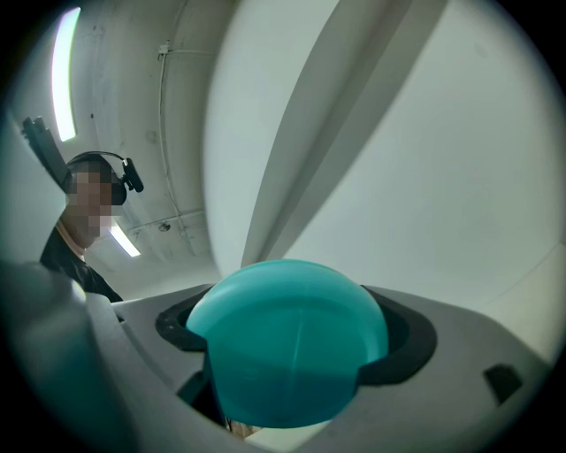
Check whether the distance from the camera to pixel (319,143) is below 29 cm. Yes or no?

no

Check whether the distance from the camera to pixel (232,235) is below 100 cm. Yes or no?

yes

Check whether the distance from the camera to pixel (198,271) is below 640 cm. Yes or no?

yes

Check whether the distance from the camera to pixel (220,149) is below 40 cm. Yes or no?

no

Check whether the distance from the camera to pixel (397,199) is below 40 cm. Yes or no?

yes

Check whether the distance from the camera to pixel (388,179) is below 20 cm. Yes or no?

no

